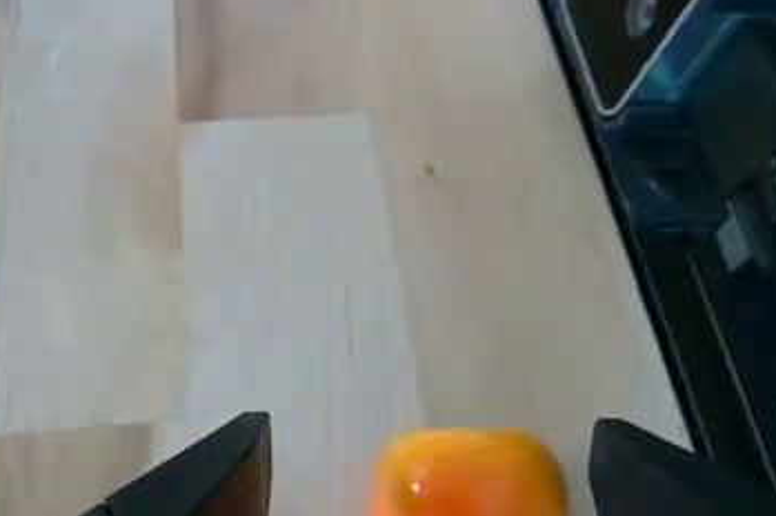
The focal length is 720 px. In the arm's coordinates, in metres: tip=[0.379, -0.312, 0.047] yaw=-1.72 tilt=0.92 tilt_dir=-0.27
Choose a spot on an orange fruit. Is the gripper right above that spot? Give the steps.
Orange fruit: at (468, 512)
Where the gripper would land: (433, 461)
Error right in the image ~ 0.004 m
Error up in the image ~ -0.008 m
Image right, in the arm's axes = (cos(yaw), sin(yaw)) = (cos(-1.72), sin(-1.72)) = (-0.149, -0.989)
Image up, in the arm's axes = (-sin(yaw), cos(yaw)) = (0.989, -0.149)
Move = error right * image right + error up * image up = 0.004 * (-0.149, -0.989) + (-0.008) * (0.989, -0.149) = (-0.009, -0.003) m
Goal = tip + move = (0.379, -0.312) + (-0.009, -0.003) = (0.370, -0.315) m
Length of the move = sqrt((-0.009)**2 + (-0.003)**2) = 0.009 m
Lined up (within 0.02 m)? 0.009 < 0.02, so yes
